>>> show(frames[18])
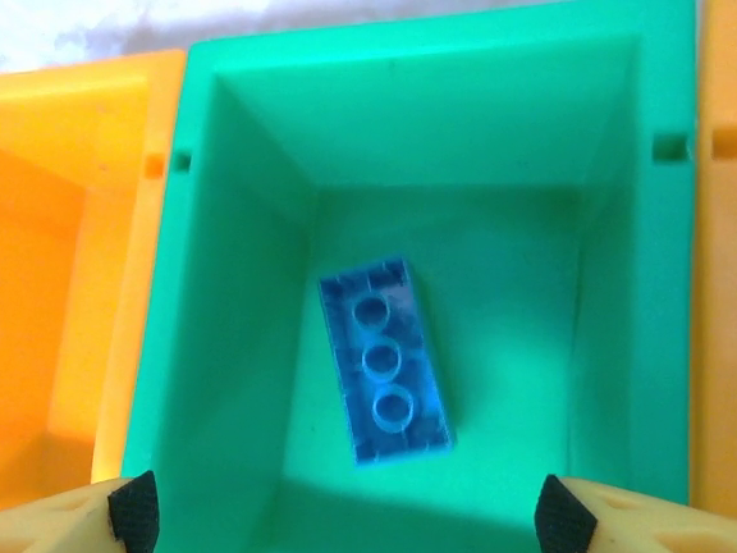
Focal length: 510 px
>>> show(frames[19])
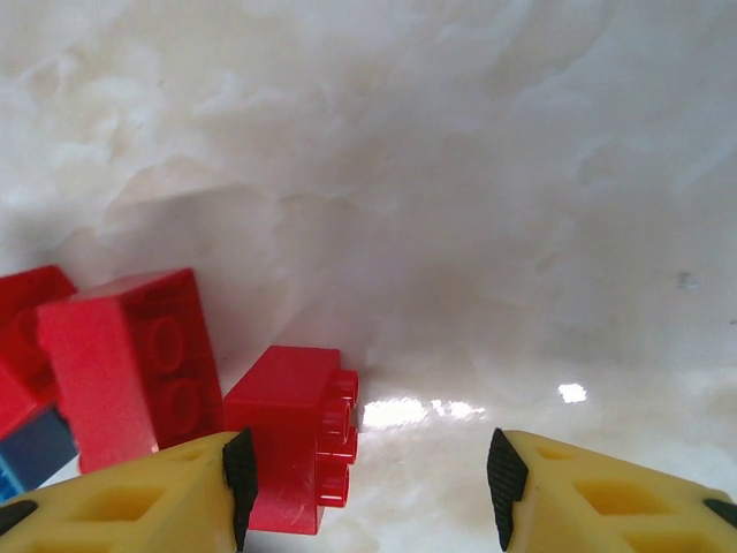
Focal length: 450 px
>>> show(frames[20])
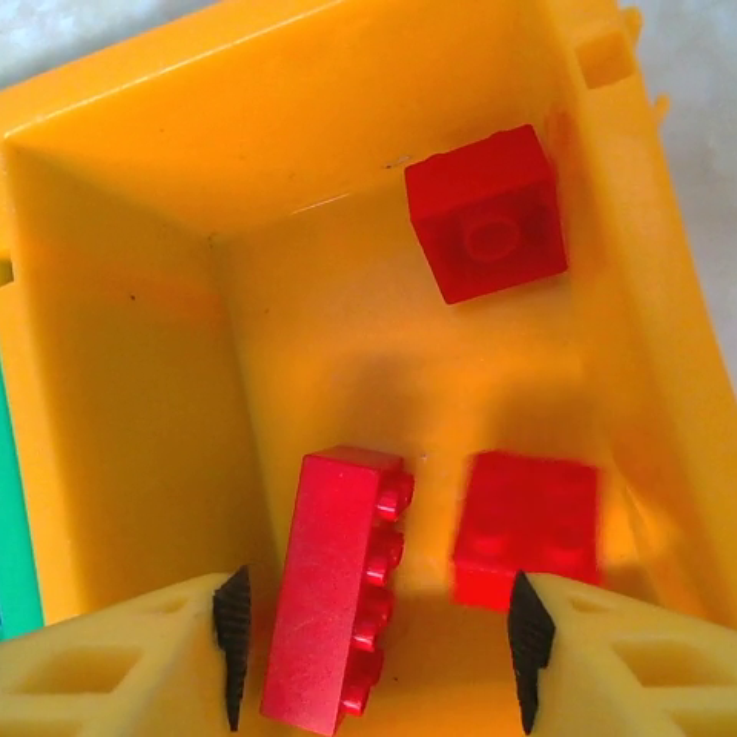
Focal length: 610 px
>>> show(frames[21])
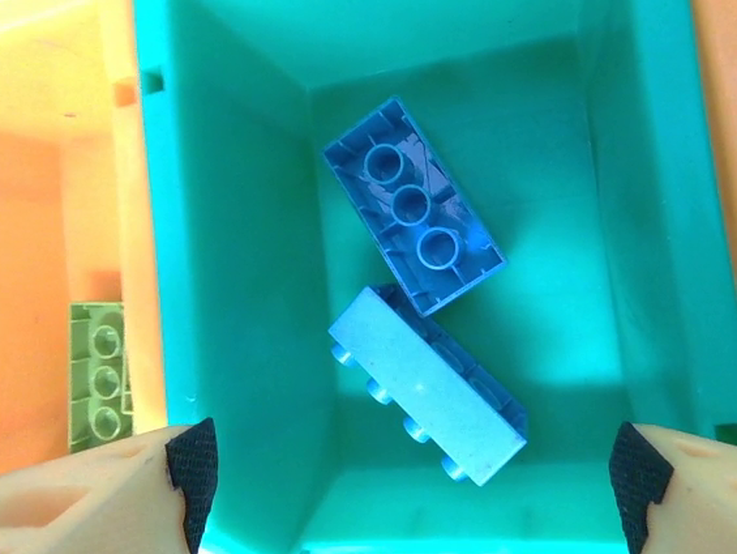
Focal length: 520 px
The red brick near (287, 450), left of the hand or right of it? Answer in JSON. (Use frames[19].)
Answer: {"result": "left"}
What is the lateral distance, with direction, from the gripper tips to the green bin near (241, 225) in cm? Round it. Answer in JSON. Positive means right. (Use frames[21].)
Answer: {"right_cm": -5}
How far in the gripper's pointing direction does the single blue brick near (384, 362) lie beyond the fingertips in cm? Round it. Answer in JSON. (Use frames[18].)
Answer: {"result_cm": 7}
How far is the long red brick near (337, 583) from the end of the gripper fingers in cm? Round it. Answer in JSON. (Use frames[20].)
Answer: {"result_cm": 5}
